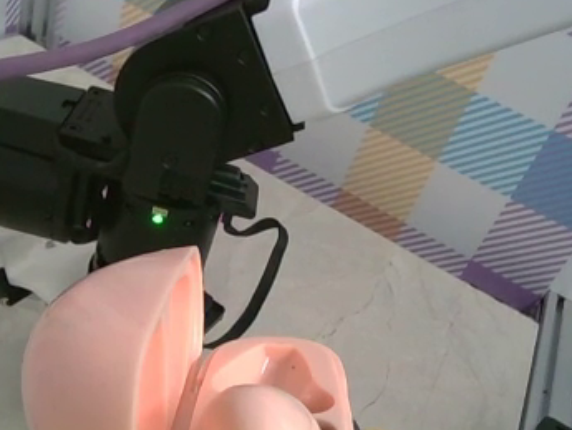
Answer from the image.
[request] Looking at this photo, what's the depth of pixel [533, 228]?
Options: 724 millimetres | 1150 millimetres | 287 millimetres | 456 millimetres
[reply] 724 millimetres
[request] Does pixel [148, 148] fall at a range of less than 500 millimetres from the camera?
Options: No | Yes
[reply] Yes
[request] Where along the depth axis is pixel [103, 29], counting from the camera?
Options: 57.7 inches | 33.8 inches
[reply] 33.8 inches
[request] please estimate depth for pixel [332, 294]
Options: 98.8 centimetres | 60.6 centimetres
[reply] 60.6 centimetres
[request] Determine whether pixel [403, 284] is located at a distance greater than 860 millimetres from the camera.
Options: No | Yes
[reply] No
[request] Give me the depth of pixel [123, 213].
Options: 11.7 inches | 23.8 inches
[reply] 11.7 inches
